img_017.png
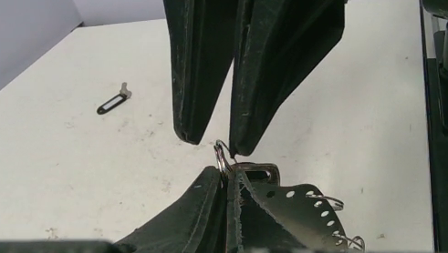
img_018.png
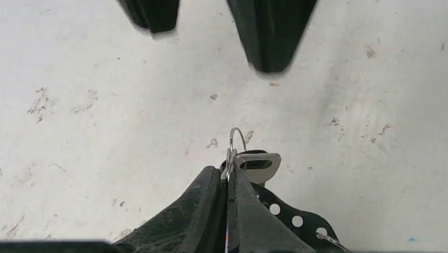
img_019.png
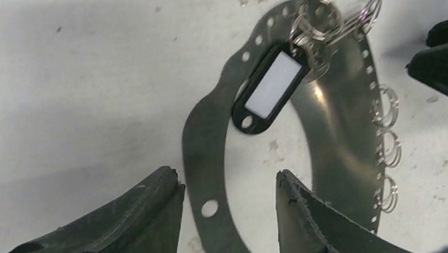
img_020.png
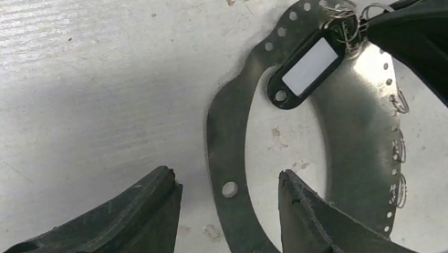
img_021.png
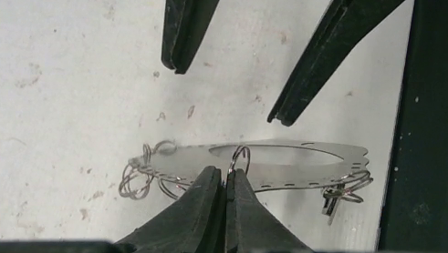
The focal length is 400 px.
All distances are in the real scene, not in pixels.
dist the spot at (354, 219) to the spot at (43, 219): 9.3 inches
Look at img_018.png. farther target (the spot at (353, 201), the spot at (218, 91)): The spot at (218, 91)
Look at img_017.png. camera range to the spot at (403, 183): 13.5 inches
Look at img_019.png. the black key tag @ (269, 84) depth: 7.4 inches
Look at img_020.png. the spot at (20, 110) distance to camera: 6.5 inches
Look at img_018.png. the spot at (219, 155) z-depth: 9.9 inches
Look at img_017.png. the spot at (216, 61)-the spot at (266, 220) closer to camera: The spot at (266, 220)
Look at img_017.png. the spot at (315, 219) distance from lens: 13.1 inches
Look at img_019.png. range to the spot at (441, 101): 10.0 inches
